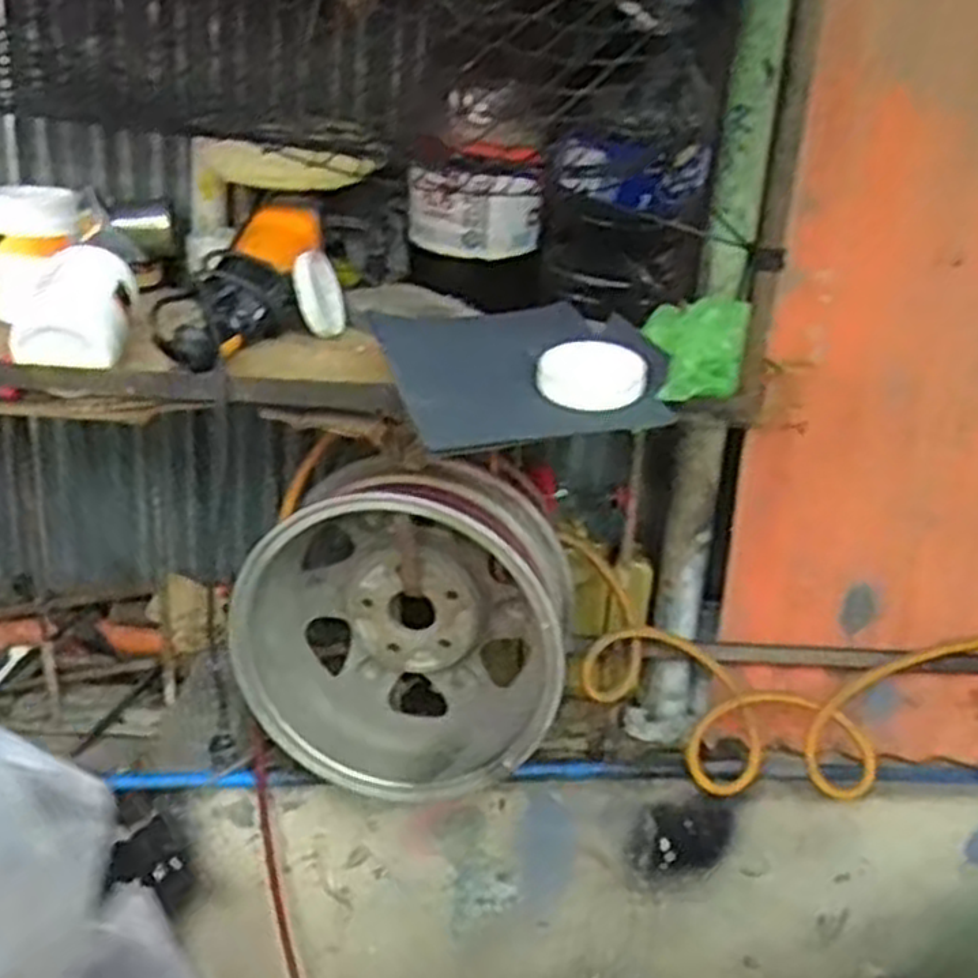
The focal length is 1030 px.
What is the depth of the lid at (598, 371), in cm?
95.9
